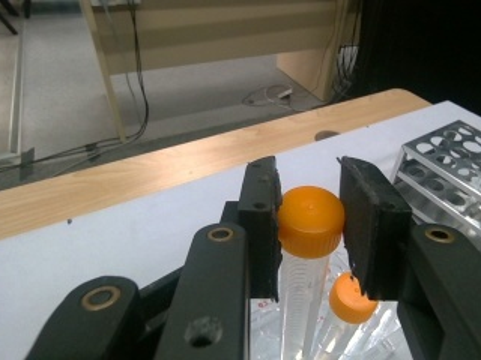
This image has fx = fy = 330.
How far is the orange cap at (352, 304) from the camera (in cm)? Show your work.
Actual size: about 2.0 cm
Edge pixels: (335, 284), (366, 320)
Size in the image = sqrt((366 - 335)^2 + (320 - 284)^2) = 48 px
Distance = focal length * actual size / size in the image = 330 * 2.0 / 48 = 13.8 cm
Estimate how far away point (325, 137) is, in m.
0.495
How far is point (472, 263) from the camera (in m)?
0.062
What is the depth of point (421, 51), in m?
1.249
